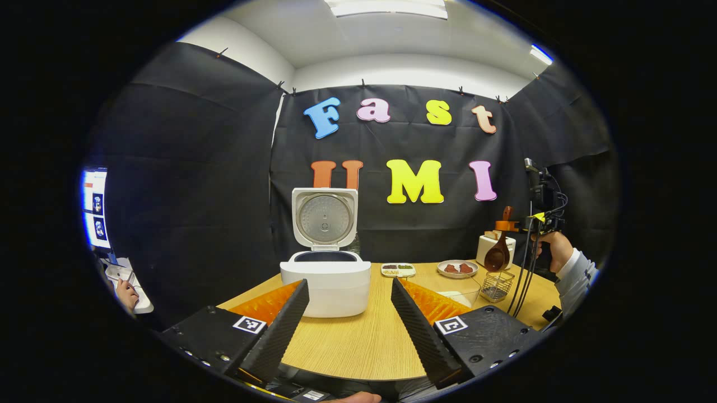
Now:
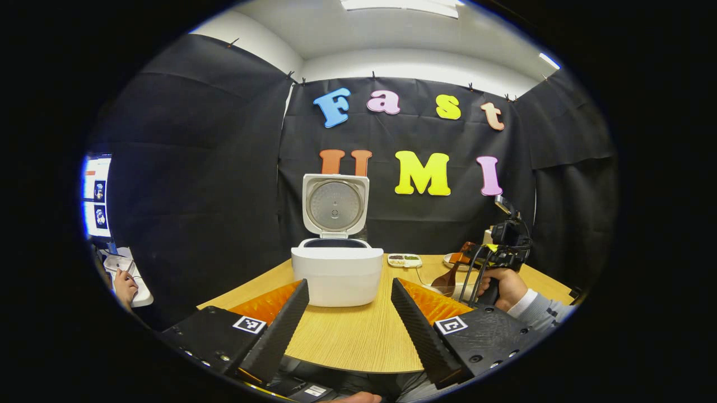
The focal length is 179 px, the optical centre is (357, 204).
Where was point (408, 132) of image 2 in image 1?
[399, 140]
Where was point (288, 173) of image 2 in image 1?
[280, 186]
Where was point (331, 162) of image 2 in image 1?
[322, 174]
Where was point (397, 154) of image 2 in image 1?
[389, 163]
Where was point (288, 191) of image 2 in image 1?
[281, 203]
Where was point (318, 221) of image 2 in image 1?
[309, 235]
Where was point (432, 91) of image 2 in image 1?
[422, 97]
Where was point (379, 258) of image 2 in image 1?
[369, 271]
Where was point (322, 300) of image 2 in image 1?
[313, 311]
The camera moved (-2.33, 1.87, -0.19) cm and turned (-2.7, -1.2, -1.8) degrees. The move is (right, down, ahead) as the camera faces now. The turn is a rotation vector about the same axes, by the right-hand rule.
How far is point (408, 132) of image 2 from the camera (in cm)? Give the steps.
Same point in image 1: (399, 140)
Lens distortion: too large to triangulate
Estimated depth ~ 99.6 cm
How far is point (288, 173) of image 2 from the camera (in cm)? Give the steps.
Same point in image 1: (280, 186)
Lens distortion: small
Corrected for the turn = (280, 186) rotated by (2.7, 1.2, 1.8) degrees = (285, 175)
Shift in x = 285 - 288 = -3 px, too small to triangulate
Estimated depth ~ 104.1 cm
